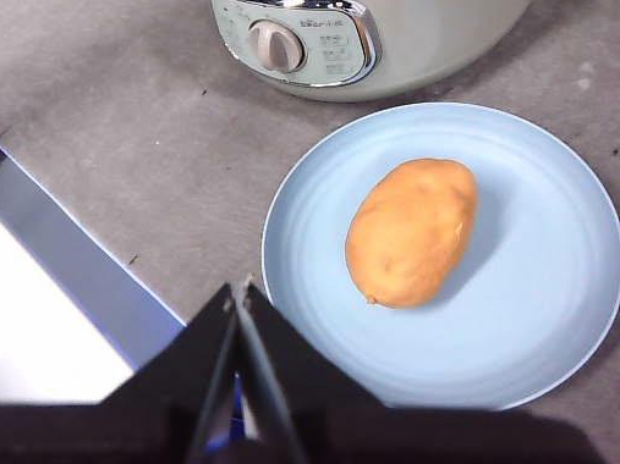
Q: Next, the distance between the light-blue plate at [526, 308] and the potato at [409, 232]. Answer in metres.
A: 0.083 m.
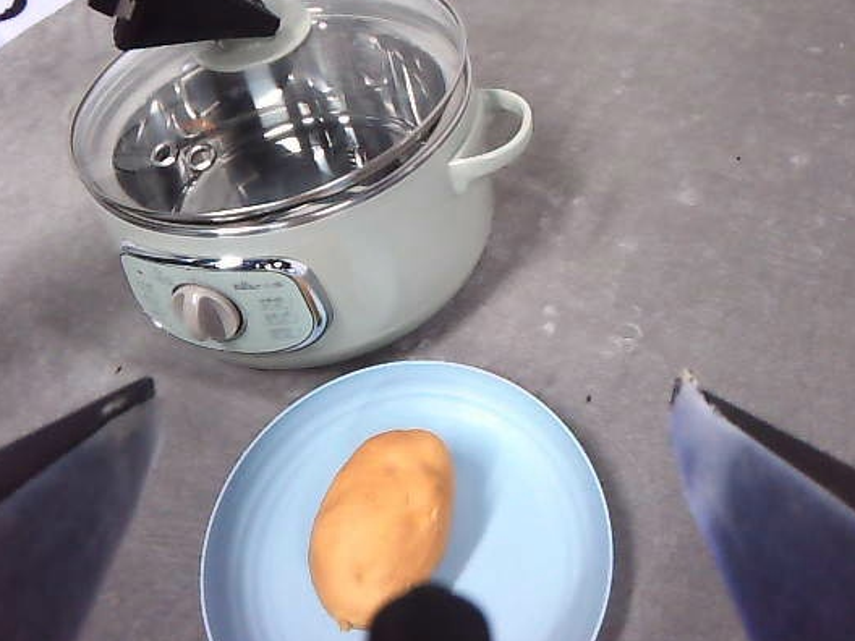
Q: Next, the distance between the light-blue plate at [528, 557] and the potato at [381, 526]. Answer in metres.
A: 0.084 m.
